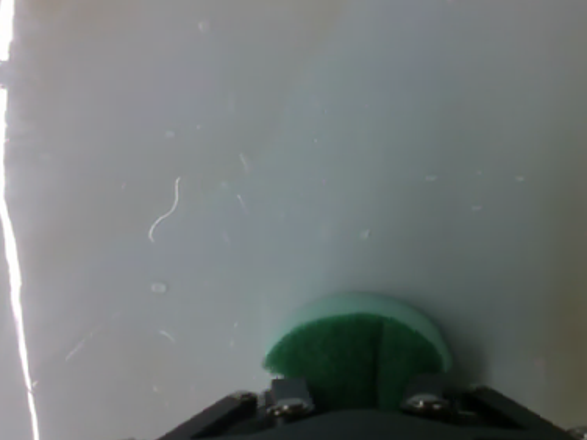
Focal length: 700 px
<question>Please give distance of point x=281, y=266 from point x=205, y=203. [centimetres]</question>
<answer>3.7 cm.</answer>
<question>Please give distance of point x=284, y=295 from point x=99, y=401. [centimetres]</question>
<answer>8.2 cm.</answer>
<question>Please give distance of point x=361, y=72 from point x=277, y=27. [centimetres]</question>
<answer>3.5 cm.</answer>
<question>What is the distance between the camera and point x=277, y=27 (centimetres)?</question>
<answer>25.9 cm.</answer>
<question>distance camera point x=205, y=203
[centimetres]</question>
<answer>26.9 cm.</answer>
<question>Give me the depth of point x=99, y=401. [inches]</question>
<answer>11.1 in.</answer>
